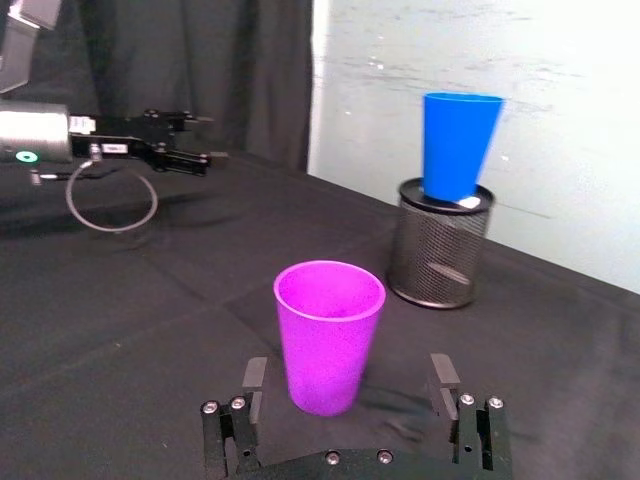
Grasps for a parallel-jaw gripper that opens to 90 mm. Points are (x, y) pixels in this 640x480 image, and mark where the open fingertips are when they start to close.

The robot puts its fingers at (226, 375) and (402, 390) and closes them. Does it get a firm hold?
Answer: No

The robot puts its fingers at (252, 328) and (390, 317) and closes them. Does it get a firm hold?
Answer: Yes

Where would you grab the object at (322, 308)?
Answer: [[256, 322], [397, 335]]

